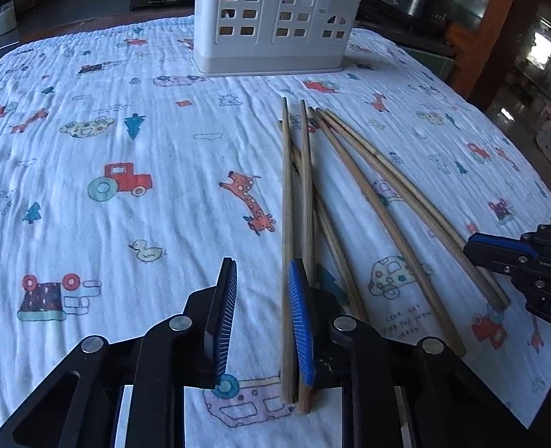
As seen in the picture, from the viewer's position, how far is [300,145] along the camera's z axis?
0.226m

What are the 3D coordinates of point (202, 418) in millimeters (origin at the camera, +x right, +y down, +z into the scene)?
(-31, 90, 109)

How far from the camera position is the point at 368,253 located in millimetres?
179

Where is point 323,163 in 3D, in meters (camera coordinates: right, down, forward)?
(0.037, -0.046, 0.220)

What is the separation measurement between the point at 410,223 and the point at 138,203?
0.618ft

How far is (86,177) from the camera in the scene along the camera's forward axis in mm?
172

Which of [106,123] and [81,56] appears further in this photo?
[81,56]

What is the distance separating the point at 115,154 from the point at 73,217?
61mm

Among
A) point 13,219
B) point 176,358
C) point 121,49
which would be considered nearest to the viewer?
point 176,358

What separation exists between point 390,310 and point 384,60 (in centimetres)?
43.9

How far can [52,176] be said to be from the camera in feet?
0.544

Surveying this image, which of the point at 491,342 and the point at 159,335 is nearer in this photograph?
the point at 159,335

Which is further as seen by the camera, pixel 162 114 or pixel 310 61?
pixel 310 61

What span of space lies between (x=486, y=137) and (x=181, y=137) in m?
0.400

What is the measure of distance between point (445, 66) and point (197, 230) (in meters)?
1.133

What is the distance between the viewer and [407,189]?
21.8 centimetres

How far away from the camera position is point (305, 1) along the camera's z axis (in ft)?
0.785

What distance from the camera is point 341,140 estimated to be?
240 mm

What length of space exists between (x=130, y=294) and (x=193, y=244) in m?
0.046

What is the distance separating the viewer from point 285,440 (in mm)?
109

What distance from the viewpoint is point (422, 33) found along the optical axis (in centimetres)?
81.9

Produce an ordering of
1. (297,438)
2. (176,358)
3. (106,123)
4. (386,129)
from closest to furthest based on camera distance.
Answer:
(176,358) < (297,438) < (106,123) < (386,129)

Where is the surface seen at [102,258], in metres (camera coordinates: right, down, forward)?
(-0.097, 0.022, 0.144)
